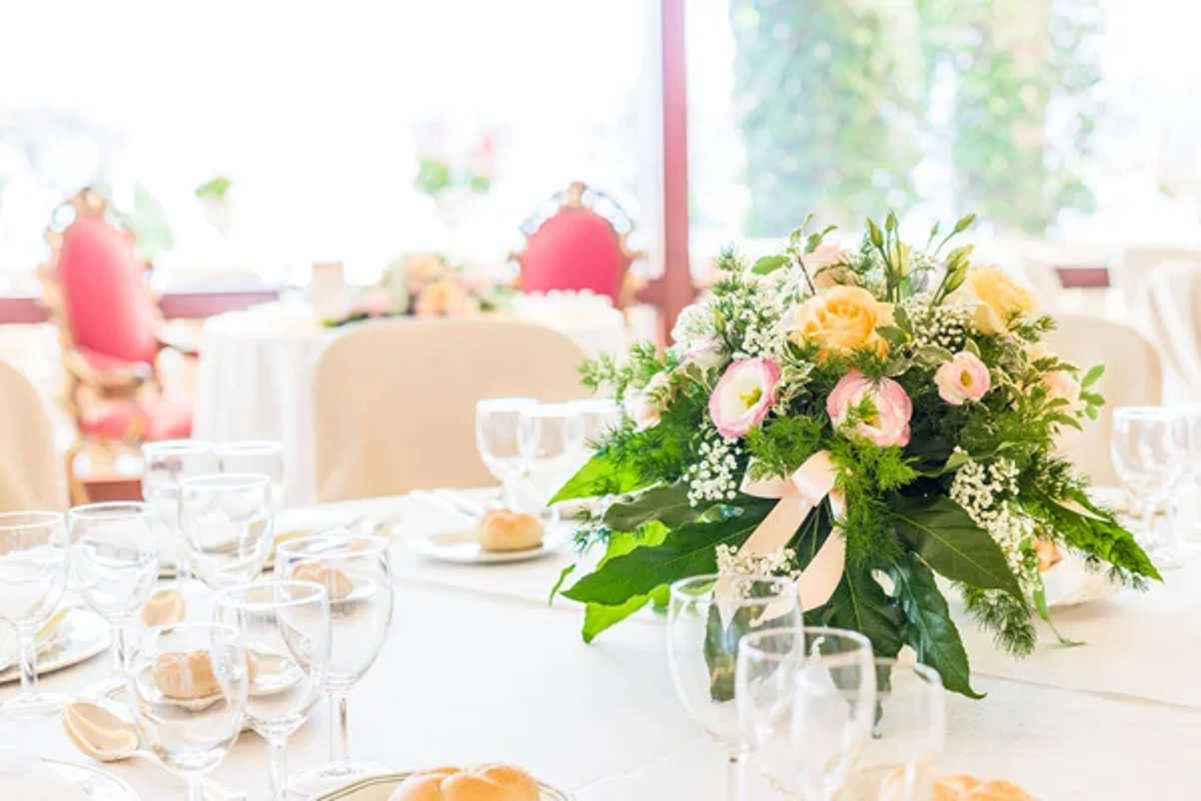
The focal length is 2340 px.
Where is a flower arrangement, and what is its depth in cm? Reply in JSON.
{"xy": [853, 449], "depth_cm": 195.7}
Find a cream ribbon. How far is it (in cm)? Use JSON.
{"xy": [791, 519], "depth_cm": 198.7}
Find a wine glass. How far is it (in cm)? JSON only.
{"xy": [349, 629], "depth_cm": 181.7}
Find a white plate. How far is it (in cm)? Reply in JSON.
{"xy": [477, 555], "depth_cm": 248.6}
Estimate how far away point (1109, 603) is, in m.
2.271
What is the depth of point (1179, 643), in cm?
214.0
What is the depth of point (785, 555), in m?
1.973
